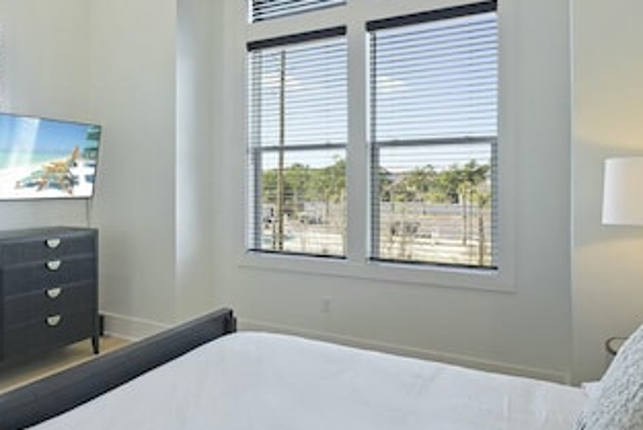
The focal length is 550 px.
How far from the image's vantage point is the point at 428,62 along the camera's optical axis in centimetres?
371

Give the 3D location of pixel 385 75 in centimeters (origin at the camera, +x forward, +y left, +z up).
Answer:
(383, -41, 97)

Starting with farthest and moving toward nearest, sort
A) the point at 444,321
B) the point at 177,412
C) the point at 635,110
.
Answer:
1. the point at 444,321
2. the point at 635,110
3. the point at 177,412

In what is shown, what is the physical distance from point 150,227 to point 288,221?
3.45 feet

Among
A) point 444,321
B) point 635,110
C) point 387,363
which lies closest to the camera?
point 387,363

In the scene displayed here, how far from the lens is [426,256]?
3786mm

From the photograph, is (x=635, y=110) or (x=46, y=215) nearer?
(x=635, y=110)

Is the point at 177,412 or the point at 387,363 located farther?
the point at 387,363

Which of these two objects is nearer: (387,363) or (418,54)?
(387,363)

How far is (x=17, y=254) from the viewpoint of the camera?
319cm

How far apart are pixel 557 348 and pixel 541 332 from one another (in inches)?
4.6

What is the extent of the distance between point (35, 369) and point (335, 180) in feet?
7.90

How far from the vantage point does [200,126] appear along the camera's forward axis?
419 cm

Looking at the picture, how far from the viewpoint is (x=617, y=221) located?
2.29m

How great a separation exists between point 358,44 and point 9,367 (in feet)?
10.4

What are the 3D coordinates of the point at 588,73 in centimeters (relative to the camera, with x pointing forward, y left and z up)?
(277, -122, 68)

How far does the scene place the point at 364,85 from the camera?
152 inches

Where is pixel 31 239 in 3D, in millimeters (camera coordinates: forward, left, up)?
(3268, 1832, -155)

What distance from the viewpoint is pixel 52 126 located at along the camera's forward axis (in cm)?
367

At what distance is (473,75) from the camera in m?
3.60

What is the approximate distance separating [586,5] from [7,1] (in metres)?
3.57

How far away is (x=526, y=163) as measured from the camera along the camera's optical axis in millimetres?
3458

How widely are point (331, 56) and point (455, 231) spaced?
4.89 ft
